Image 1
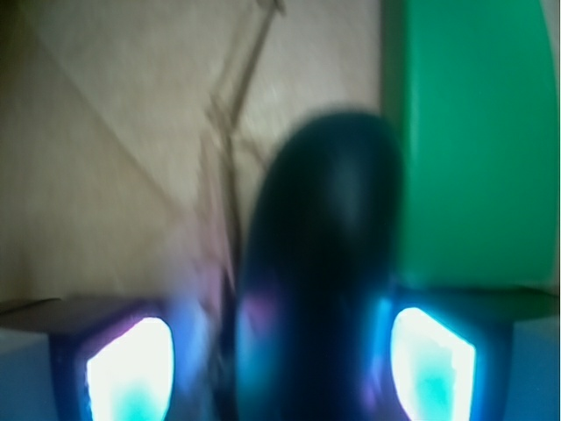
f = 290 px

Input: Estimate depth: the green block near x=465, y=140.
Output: 1.8 inches, roughly.
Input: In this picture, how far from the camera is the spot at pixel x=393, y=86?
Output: Depth: 2.1 inches.
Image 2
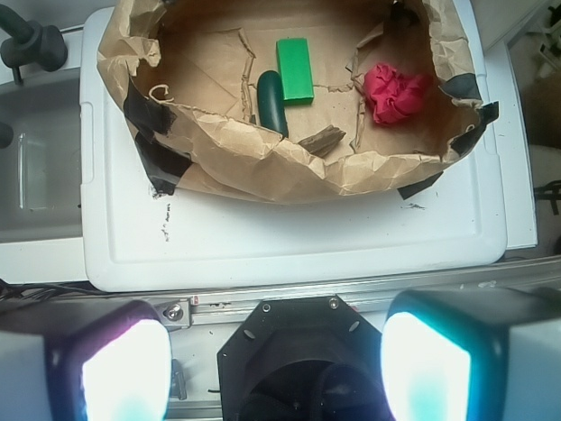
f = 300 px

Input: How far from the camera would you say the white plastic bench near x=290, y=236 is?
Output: Estimated at 11.0 inches.
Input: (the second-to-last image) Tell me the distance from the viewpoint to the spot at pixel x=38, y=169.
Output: 2.6 inches, roughly.
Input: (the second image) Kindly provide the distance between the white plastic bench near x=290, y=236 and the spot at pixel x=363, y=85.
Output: Approximately 6.1 inches.
